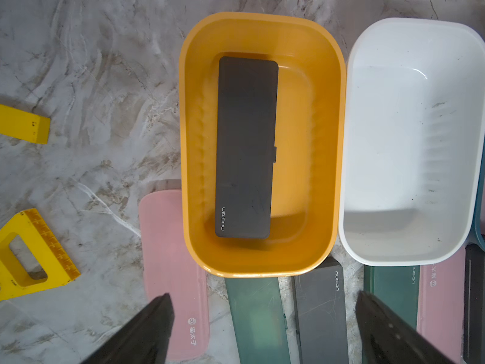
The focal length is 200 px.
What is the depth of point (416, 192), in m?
0.29
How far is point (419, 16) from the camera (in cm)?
26.6
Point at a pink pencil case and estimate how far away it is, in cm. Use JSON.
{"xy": [174, 274], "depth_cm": 26.2}
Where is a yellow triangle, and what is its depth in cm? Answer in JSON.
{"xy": [24, 286], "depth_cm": 24.9}
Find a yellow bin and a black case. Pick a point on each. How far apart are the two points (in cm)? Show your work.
Yellow bin: at (285, 39), depth ≈ 21.6 cm
Black case: at (248, 77), depth ≈ 22.6 cm
Gap across the image ≈ 5.1 cm
Depth gap = 22.6 − 21.6 = 1.0 cm
Total distance = √(gap across the image² + depth gap²) = √(5.1² + 1.0²) = 5.2 cm
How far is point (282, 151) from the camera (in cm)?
27.0
